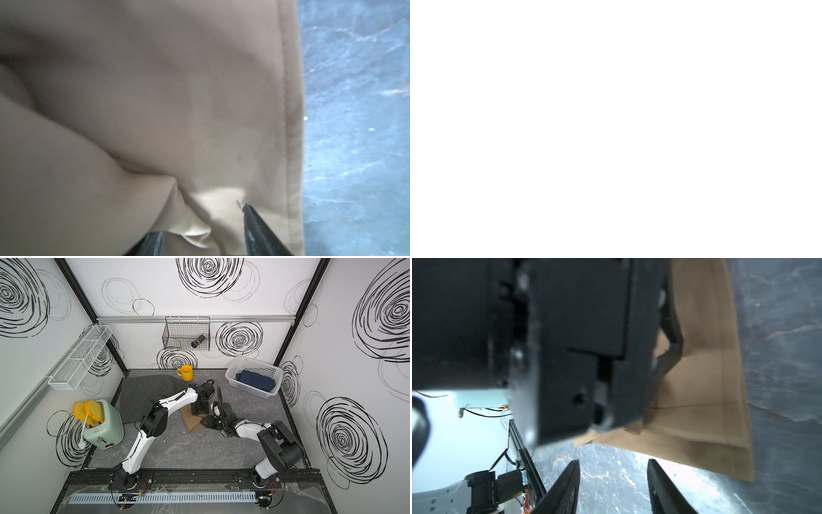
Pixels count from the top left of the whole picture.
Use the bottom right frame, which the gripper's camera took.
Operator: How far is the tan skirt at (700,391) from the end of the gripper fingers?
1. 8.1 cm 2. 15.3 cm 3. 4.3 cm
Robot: 1
